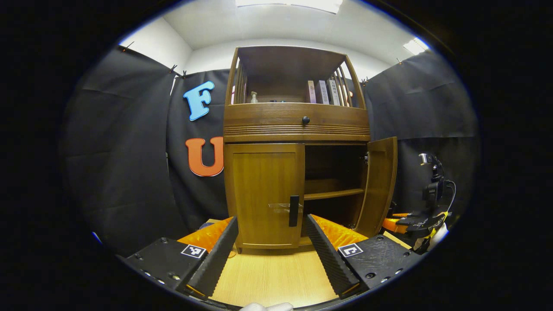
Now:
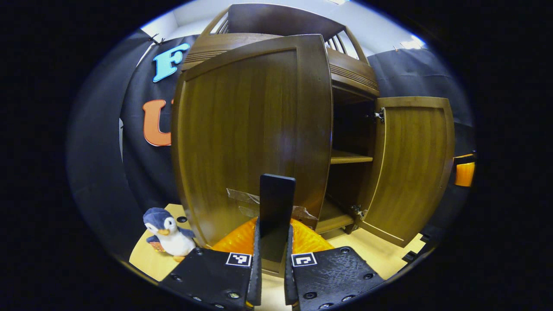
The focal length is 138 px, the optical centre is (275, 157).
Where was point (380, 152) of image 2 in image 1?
[365, 186]
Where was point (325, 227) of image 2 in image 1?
hidden
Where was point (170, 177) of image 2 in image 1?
[211, 199]
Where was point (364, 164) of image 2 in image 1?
[357, 193]
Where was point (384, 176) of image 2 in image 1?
[369, 203]
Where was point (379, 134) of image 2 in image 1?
[366, 172]
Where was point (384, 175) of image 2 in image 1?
[369, 202]
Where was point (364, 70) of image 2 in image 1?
[357, 118]
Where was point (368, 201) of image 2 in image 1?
[357, 222]
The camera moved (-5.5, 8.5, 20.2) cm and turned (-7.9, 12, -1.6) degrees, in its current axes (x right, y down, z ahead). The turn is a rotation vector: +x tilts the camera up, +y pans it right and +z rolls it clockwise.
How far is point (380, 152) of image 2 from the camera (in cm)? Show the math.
In image 1: (365, 186)
Lens distortion: too large to triangulate
Depth ≈ 32.0 cm
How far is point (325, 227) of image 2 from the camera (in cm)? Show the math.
In image 1: hidden, so can't triangulate
Depth ≈ 38.8 cm
